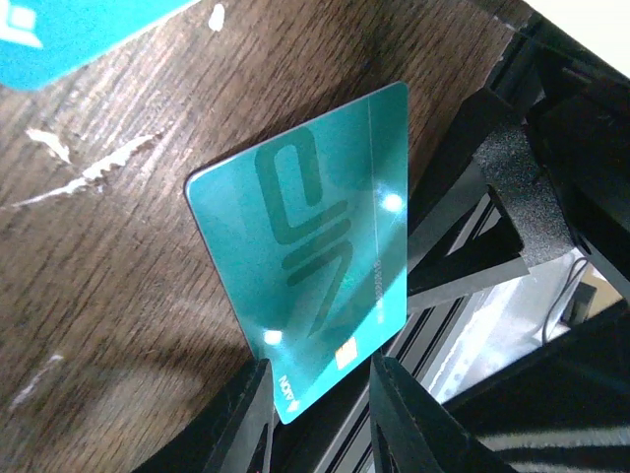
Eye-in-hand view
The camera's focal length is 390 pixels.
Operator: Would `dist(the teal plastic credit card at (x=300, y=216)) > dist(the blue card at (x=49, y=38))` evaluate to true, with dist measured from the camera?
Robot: yes
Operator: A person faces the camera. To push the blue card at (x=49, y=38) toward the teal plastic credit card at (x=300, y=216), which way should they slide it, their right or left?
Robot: left
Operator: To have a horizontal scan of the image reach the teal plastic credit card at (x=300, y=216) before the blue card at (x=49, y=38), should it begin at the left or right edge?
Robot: right
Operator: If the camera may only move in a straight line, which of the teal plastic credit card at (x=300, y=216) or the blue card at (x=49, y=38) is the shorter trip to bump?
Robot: the blue card
